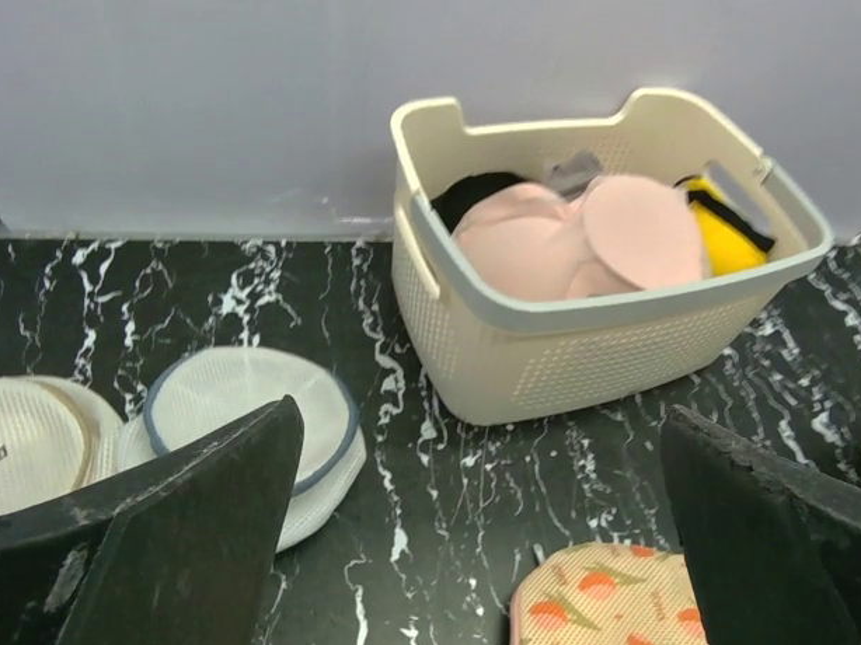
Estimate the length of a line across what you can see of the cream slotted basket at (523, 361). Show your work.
Real size ~ 29.9 cm
Edges: (605, 118), (618, 397)
Size in the image = sqrt((618 - 605)**2 + (397 - 118)**2) = 279 px
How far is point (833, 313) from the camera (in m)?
0.788
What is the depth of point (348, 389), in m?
0.580
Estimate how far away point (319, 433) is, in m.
0.508
